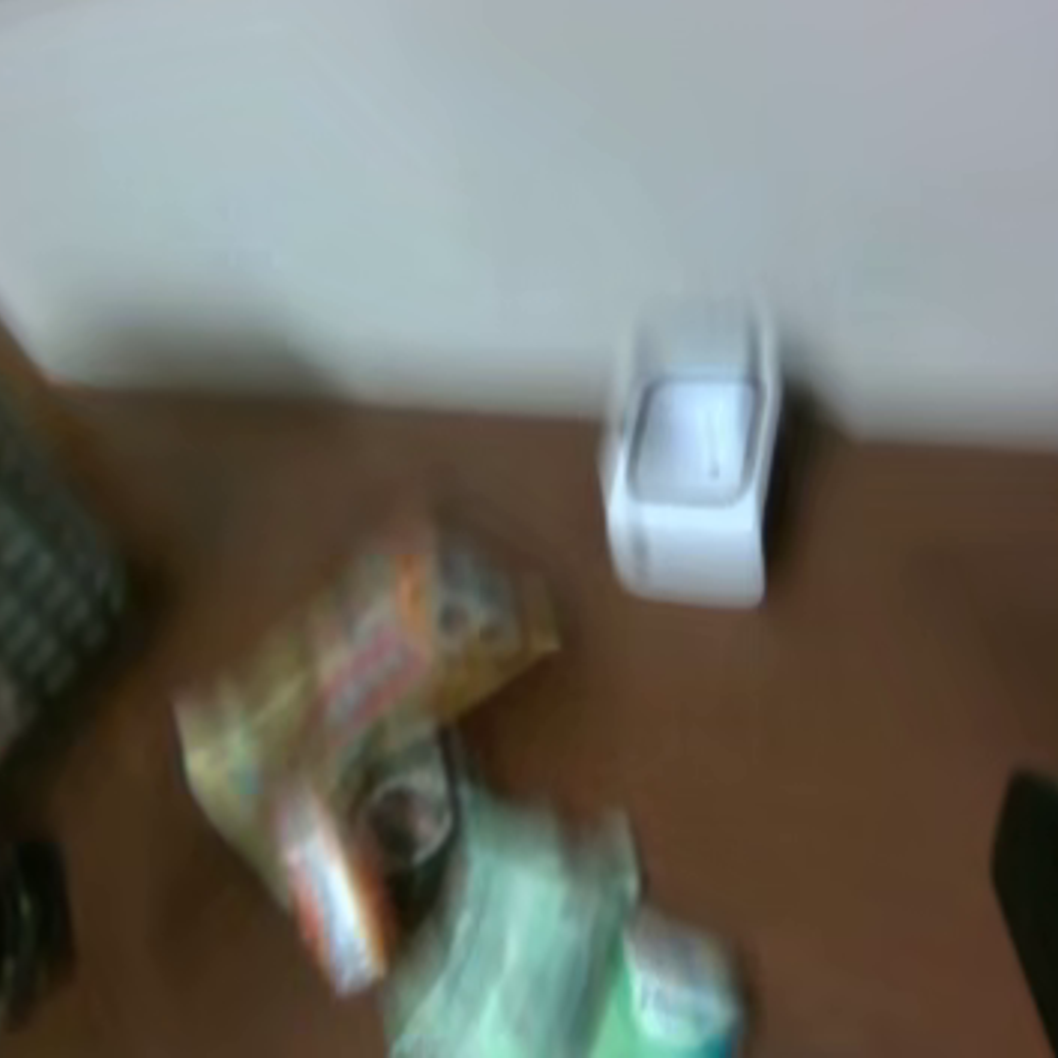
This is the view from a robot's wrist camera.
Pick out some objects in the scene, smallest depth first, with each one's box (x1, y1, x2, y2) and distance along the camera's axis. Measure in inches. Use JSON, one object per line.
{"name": "green plastic package", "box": [387, 788, 638, 1058], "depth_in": 16.7}
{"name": "yellow snack bag", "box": [177, 522, 557, 899], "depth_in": 21.3}
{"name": "white plastic container", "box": [602, 309, 782, 608], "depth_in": 21.7}

